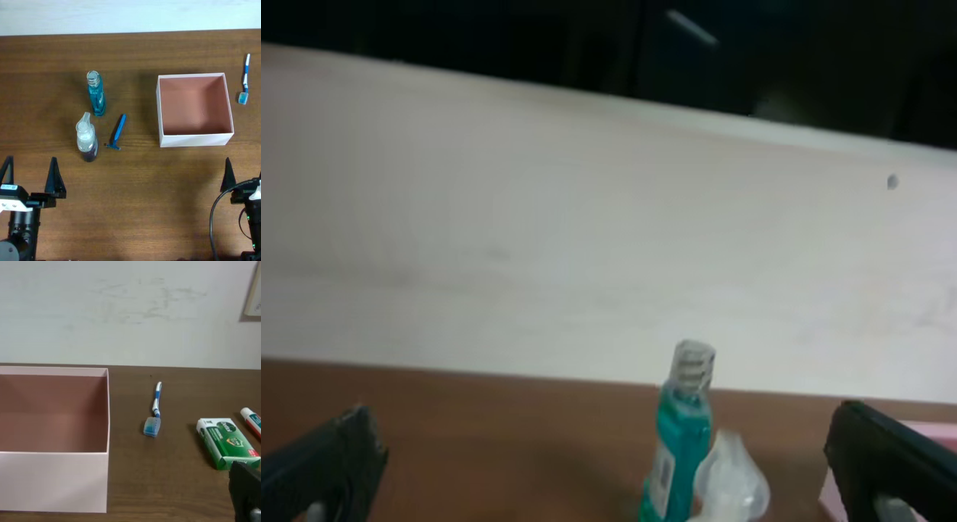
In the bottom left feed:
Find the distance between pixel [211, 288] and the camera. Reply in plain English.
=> The range from the camera to pixel [211, 288] is 55.8 cm.
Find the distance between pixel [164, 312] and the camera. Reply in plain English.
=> The range from the camera to pixel [164, 312] is 57.4 cm.
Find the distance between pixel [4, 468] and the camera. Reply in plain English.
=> The range from the camera to pixel [4, 468] is 20.7 cm.
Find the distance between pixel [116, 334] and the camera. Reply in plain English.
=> The range from the camera to pixel [116, 334] is 59.0 cm.
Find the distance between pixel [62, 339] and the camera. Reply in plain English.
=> The range from the camera to pixel [62, 339] is 58.3 cm.
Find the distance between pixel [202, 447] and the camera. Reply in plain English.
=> The range from the camera to pixel [202, 447] is 37.2 cm.
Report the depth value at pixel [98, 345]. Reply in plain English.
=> In camera coordinates, pixel [98, 345] has a depth of 60.1 cm.
